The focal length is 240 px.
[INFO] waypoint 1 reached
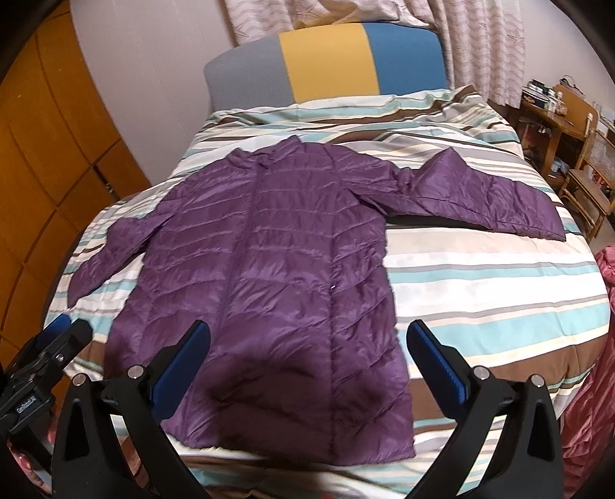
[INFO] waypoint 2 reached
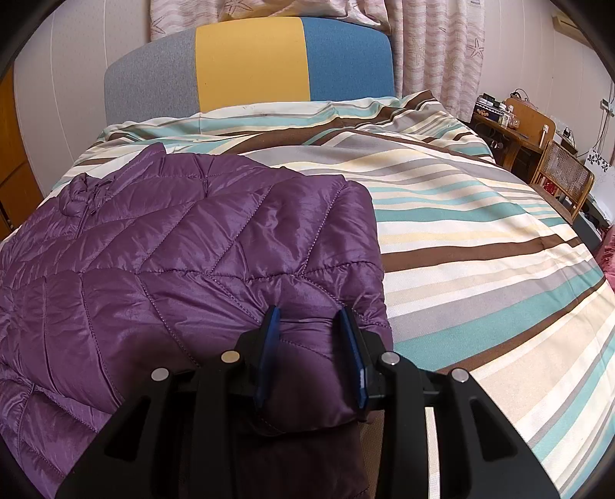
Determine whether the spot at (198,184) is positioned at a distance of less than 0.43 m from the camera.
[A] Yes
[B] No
[A]
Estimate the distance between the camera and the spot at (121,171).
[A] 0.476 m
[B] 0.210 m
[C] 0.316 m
[B]
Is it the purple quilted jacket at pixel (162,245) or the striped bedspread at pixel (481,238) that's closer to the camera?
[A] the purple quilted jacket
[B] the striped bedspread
[A]
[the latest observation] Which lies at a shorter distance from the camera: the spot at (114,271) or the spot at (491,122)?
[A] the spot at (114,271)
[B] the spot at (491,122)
[A]
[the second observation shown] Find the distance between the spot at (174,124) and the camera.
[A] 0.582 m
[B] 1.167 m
[A]
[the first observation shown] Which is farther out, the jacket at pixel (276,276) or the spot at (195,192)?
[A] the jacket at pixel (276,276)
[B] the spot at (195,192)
[B]
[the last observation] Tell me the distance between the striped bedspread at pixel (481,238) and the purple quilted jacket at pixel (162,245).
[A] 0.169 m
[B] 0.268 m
[B]
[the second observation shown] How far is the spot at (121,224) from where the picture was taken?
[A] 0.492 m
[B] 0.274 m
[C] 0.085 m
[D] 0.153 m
[D]
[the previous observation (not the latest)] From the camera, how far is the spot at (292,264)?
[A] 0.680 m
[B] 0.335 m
[B]
